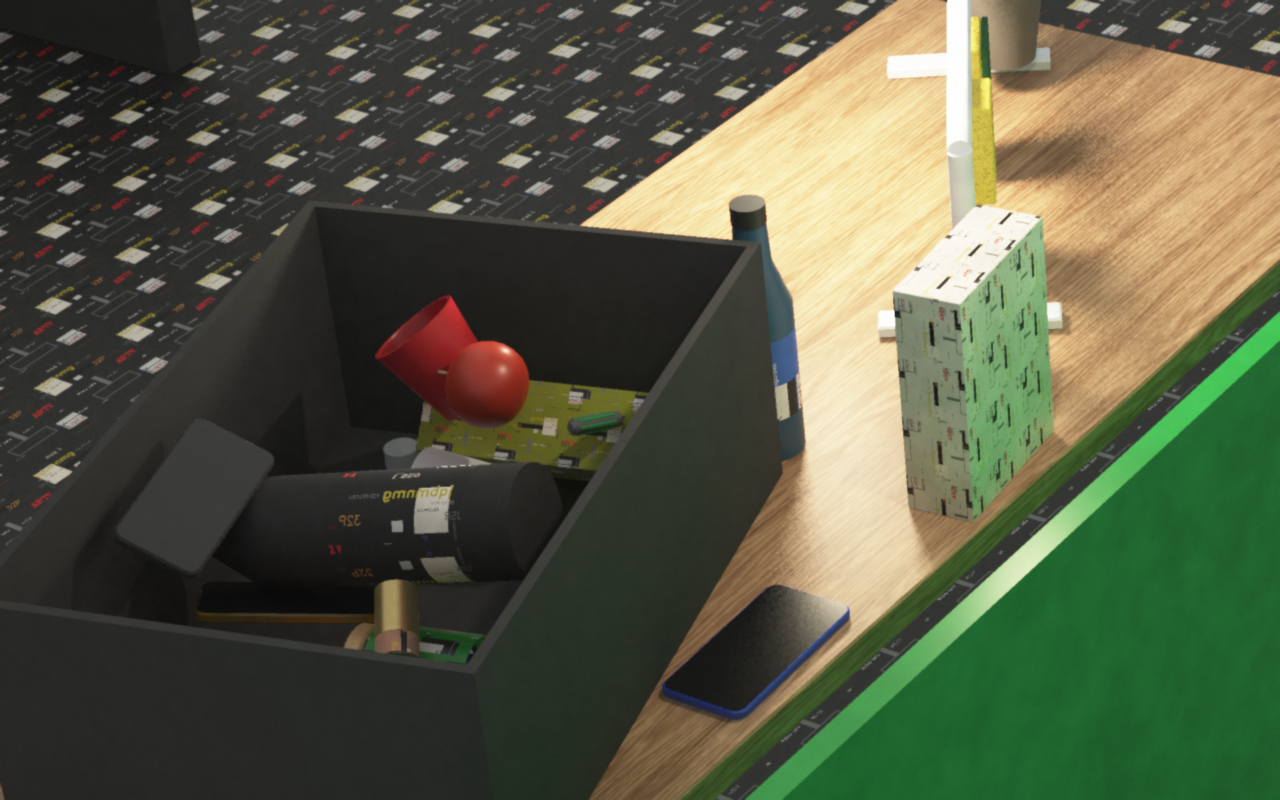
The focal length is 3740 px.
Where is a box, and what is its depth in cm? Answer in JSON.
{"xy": [974, 362], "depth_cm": 294.8}
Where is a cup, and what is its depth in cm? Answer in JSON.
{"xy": [428, 351], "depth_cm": 296.9}
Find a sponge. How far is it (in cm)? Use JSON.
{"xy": [983, 142], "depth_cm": 328.6}
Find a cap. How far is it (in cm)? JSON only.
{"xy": [400, 453], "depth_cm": 314.6}
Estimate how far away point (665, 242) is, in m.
3.01
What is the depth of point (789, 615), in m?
2.91
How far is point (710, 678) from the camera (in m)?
2.85
